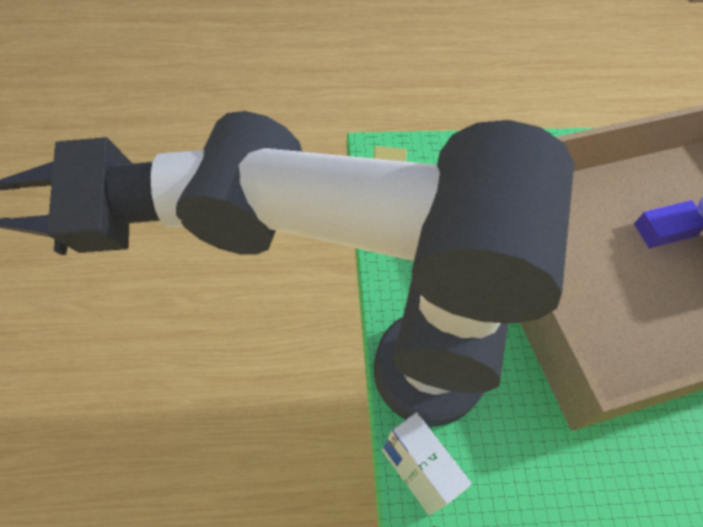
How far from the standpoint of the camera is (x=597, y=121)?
1.909 metres

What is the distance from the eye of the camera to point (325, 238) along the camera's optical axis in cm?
44.5

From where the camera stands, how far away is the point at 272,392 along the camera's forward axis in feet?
4.678

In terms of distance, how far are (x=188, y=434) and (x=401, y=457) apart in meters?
0.965

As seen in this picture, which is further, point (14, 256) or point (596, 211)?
point (14, 256)

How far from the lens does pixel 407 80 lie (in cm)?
194.8

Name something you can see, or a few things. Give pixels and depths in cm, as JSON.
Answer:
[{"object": "block", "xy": [670, 224], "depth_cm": 69.4}, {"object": "box", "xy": [424, 464], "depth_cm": 49.4}]

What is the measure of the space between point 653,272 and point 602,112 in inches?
55.49

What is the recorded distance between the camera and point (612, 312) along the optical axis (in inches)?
26.14

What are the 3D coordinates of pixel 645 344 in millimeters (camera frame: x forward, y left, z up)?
(648, -317, -87)

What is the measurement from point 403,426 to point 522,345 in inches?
7.85

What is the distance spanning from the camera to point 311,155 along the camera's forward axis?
1.497ft

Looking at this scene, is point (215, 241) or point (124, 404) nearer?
point (215, 241)

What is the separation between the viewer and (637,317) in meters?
0.663

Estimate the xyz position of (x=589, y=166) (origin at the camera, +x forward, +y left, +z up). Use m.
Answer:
(0.757, -0.300, 0.123)

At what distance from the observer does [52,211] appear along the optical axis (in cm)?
50.0

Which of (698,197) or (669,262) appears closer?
(669,262)

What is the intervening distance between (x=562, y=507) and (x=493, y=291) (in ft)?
1.068
